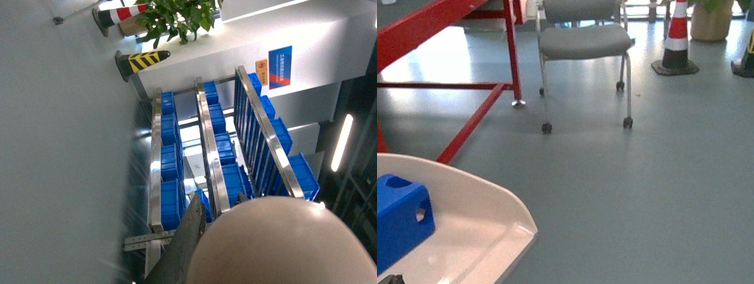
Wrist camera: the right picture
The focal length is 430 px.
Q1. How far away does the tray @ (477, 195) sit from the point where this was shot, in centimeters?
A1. about 33.0 cm

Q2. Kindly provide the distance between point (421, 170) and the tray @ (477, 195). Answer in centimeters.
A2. about 4.9 cm

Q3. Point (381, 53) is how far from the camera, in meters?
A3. about 1.240 m

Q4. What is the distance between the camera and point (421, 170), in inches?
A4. about 13.0 in

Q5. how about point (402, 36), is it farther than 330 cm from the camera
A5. nope

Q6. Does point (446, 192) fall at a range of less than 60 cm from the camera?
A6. yep

